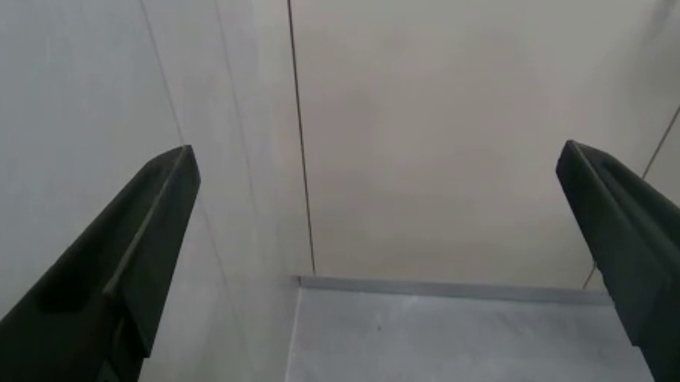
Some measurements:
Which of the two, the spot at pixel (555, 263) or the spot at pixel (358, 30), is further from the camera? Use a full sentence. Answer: Of the spot at pixel (555, 263) and the spot at pixel (358, 30), the more remote from the camera is the spot at pixel (555, 263).
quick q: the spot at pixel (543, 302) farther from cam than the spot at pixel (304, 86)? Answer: Yes.
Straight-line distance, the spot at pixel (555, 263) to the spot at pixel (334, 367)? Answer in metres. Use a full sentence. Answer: The 3D distance between the spot at pixel (555, 263) and the spot at pixel (334, 367) comes to 0.355 m.
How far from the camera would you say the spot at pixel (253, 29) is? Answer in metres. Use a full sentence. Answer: From the viewpoint of this photo, the spot at pixel (253, 29) is 0.473 m away.
